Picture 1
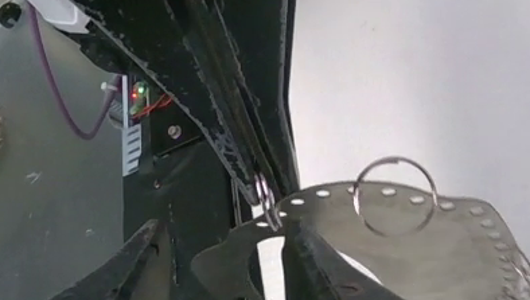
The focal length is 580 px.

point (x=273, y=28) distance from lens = 13.1 cm
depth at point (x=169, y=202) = 56.1 cm
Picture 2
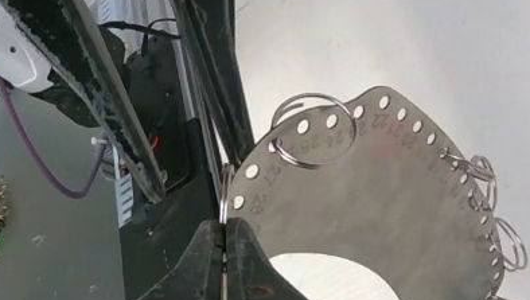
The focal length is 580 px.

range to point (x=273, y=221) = 16.2 cm
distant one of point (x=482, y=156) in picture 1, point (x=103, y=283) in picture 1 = point (x=482, y=156) in picture 1
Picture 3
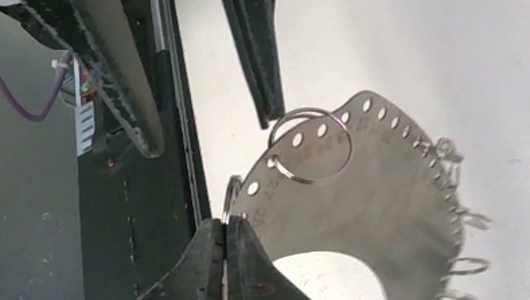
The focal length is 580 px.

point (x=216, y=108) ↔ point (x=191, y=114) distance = 2.8 cm
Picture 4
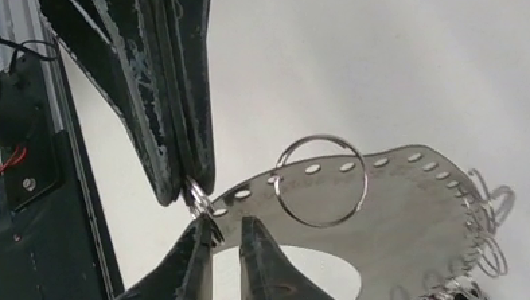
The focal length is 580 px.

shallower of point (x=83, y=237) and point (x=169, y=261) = point (x=169, y=261)
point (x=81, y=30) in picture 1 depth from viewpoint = 49.8 cm
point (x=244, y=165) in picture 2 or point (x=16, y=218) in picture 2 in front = point (x=244, y=165) in picture 2
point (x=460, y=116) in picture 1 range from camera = 43.9 cm
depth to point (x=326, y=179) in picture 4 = 14.8 cm
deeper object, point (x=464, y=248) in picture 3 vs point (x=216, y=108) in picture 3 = point (x=216, y=108) in picture 3
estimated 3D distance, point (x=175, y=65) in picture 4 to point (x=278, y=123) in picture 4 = 36.4 cm
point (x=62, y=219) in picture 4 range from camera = 55.4 cm
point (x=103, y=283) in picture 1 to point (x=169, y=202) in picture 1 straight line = 46.8 cm
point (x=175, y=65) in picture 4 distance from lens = 13.5 cm
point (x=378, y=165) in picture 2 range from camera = 16.7 cm
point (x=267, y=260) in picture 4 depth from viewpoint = 11.1 cm
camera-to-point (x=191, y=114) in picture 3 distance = 52.7 cm
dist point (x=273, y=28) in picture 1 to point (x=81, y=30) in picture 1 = 40.9 cm
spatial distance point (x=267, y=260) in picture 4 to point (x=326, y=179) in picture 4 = 4.2 cm
